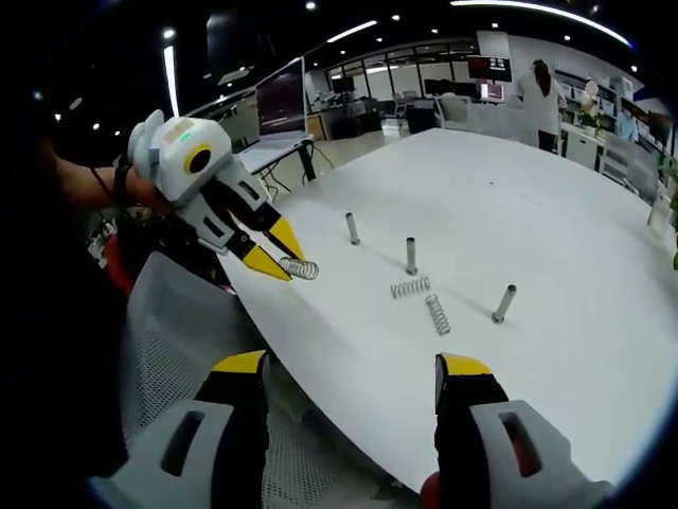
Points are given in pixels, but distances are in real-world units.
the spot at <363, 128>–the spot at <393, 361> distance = 542 cm
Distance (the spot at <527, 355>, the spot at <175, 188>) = 38 cm
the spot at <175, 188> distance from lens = 13 cm
